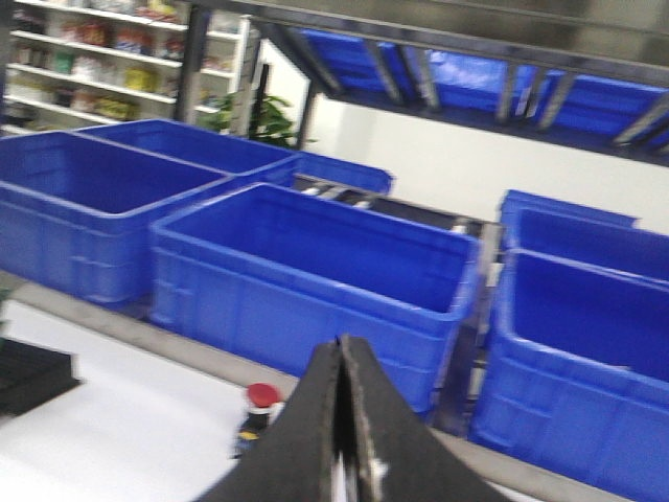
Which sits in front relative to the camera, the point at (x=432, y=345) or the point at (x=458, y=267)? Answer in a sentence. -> Of the point at (x=432, y=345) and the point at (x=458, y=267), the lower depth value goes to the point at (x=432, y=345).
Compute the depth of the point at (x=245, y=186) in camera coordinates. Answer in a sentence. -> Measured from the camera, the point at (x=245, y=186) is 100.7 cm away.
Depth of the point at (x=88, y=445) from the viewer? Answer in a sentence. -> The camera sees the point at (x=88, y=445) at a depth of 52.8 cm.
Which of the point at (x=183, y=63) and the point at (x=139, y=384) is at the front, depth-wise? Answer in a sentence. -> Between the point at (x=183, y=63) and the point at (x=139, y=384), the one more in the foreground is the point at (x=139, y=384).
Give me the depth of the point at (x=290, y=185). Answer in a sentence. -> The image puts the point at (x=290, y=185) at a depth of 123.3 cm.
